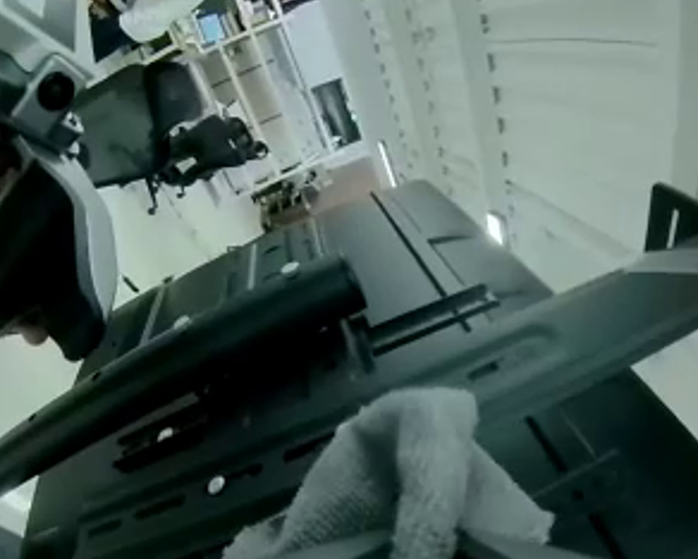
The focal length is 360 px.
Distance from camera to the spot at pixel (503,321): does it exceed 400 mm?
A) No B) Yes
A) No
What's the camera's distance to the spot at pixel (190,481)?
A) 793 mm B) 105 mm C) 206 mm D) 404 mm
C) 206 mm
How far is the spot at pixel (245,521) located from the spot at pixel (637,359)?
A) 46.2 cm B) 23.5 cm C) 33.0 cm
B) 23.5 cm
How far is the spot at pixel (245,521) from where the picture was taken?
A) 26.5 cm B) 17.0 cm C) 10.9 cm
B) 17.0 cm
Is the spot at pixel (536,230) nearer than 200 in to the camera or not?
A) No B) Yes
B) Yes
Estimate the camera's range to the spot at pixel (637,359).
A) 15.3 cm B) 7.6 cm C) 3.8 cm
A) 15.3 cm
